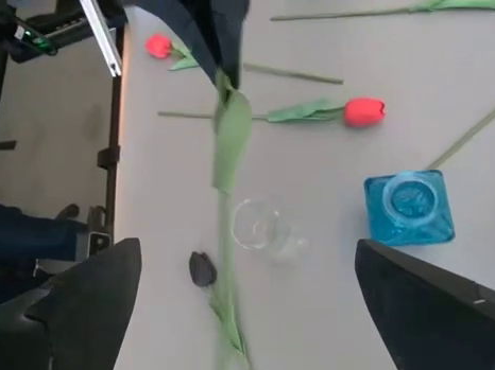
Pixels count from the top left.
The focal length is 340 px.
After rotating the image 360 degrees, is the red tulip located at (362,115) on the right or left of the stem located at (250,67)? right
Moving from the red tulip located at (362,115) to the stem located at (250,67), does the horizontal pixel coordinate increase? no
